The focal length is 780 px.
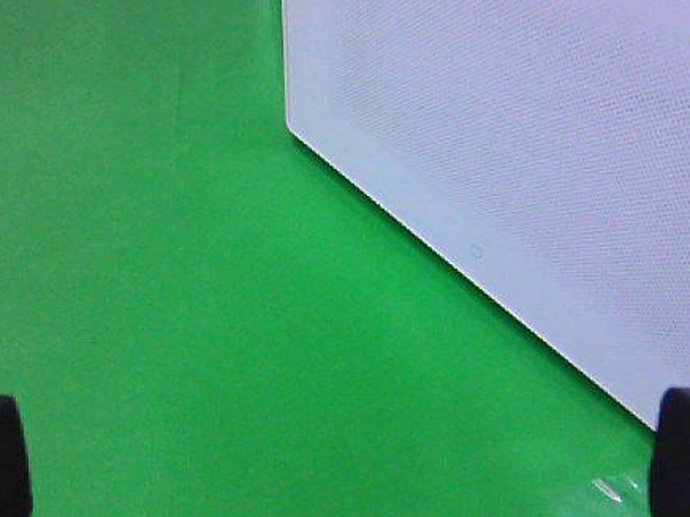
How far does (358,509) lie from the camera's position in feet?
1.268

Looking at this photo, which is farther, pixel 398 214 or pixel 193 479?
pixel 398 214

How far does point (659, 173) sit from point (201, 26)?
1.505ft

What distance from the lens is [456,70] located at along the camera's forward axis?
389 mm

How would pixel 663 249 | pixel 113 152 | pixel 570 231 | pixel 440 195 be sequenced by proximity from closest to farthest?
1. pixel 663 249
2. pixel 570 231
3. pixel 440 195
4. pixel 113 152

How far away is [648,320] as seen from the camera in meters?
0.370

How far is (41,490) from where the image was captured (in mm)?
390

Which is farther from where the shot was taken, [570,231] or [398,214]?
[398,214]

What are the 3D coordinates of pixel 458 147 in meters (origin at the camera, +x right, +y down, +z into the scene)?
(0.061, -0.060, 0.418)

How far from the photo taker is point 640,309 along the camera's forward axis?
37.1cm

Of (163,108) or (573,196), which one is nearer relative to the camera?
(573,196)

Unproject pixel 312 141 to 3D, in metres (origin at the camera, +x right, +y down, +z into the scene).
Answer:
(-0.023, -0.082, 0.545)

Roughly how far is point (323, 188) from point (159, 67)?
0.636 ft

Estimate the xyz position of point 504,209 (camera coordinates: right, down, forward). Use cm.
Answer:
(8.4, -2.6, 41.3)

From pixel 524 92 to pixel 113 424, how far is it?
26.8cm

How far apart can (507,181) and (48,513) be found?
0.280 metres

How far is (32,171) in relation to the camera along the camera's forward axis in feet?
1.786

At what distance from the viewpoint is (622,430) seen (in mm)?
418

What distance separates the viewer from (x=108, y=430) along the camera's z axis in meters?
0.413

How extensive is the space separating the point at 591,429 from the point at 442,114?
0.185 m

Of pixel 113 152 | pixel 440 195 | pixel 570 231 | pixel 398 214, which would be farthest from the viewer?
pixel 113 152

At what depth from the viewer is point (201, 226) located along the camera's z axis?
1.681 feet

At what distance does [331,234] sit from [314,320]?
0.230ft
